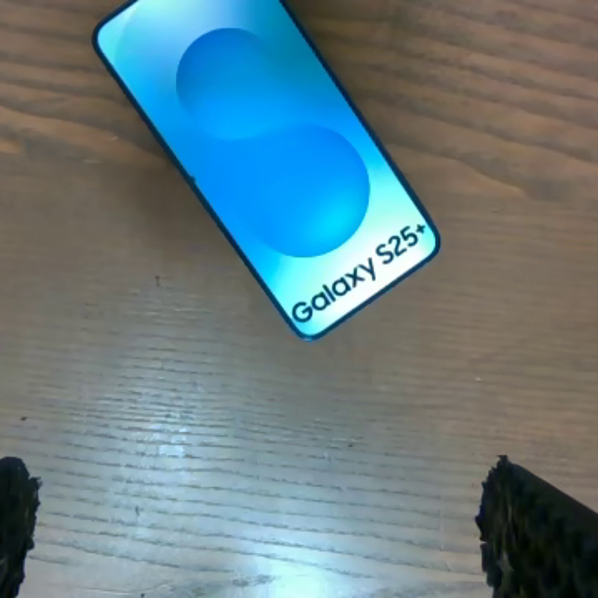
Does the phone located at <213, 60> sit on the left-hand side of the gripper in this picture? Yes
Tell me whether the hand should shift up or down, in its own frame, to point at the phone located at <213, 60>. Up
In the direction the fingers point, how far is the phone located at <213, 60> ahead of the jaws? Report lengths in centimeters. 16.7 cm
